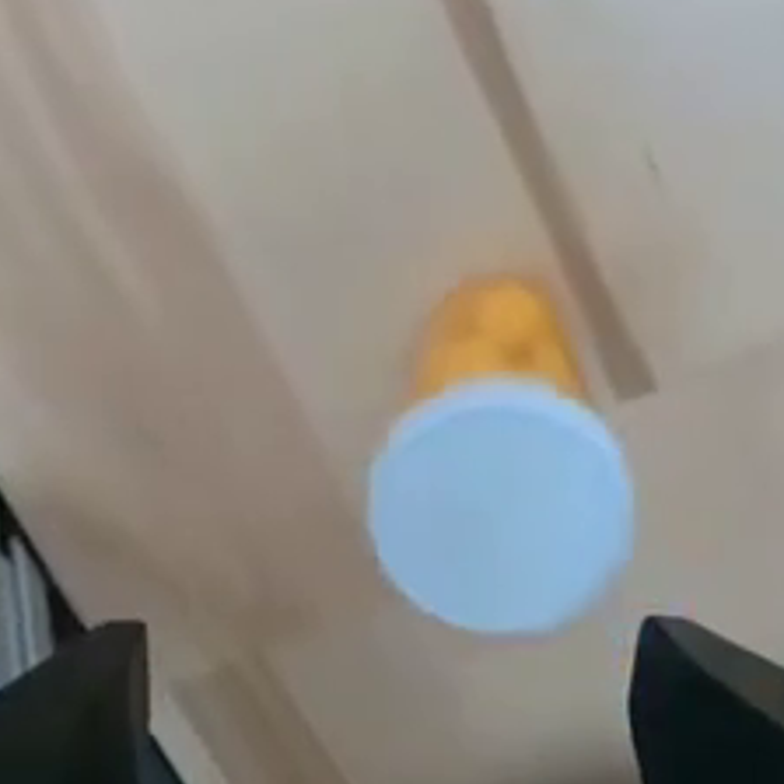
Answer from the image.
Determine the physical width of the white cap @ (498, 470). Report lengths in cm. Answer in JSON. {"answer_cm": 2.5}
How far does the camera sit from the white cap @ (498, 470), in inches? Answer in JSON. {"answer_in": 4.3}
